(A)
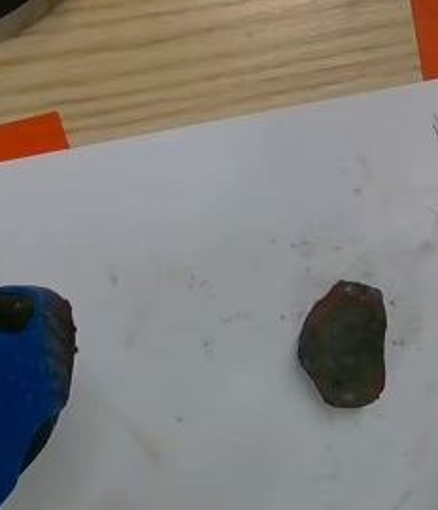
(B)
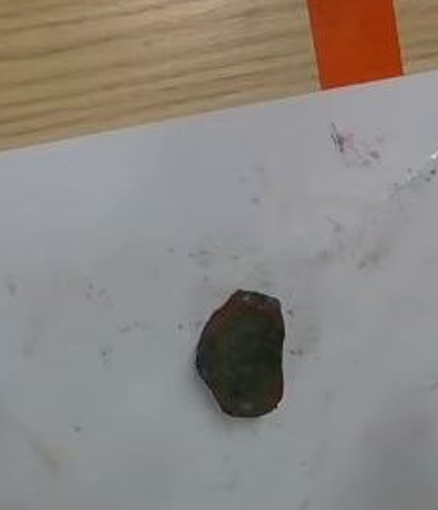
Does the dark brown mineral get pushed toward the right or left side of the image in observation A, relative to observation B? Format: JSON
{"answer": "right"}
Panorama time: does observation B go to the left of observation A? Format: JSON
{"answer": "no"}
